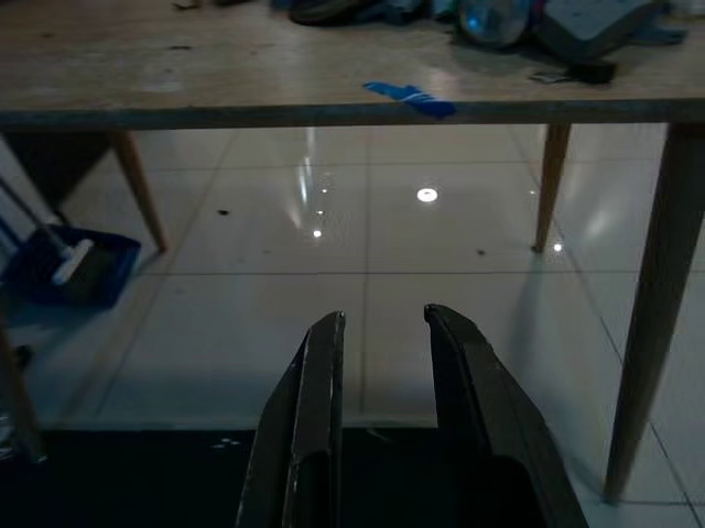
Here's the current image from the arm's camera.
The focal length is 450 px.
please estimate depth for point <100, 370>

~1.039 metres

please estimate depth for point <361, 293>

~1.168 metres

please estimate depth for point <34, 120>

~0.361 metres

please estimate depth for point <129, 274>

~1.268 metres

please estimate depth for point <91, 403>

~0.975 metres

